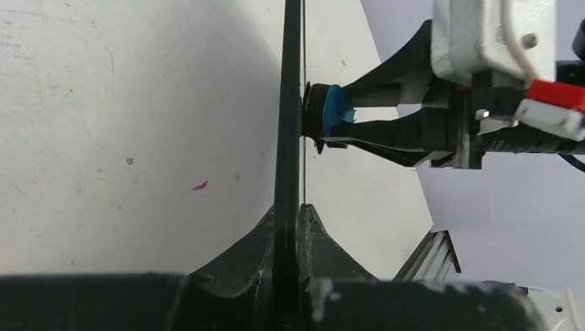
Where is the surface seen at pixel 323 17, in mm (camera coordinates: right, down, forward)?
(46, -220, 547)

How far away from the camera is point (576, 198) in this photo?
0.602 metres

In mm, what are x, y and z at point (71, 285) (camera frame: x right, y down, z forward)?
(-20, 11, 34)

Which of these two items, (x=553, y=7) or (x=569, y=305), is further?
(x=569, y=305)

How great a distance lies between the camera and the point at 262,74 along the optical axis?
1.253 ft

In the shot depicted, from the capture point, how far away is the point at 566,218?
0.615 meters

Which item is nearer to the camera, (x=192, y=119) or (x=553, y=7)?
(x=553, y=7)

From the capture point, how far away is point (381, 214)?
52.7 cm

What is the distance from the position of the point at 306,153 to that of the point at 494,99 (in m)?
0.280

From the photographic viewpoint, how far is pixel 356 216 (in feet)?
1.522

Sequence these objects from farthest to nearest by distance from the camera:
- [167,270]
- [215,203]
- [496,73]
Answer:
[215,203] → [167,270] → [496,73]

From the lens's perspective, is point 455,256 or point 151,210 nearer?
point 151,210

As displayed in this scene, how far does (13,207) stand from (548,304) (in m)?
0.480

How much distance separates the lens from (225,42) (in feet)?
1.145

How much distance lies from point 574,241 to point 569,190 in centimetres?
9.2

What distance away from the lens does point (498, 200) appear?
672 millimetres

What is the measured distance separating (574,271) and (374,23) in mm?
591

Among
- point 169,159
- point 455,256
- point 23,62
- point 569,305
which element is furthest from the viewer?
point 455,256

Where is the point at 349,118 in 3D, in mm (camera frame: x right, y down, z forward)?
(45, -37, 292)

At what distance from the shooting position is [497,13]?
129 millimetres

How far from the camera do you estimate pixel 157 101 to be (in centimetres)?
26.9

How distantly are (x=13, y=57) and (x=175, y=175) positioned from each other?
11.2 cm

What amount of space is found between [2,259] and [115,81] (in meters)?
0.124
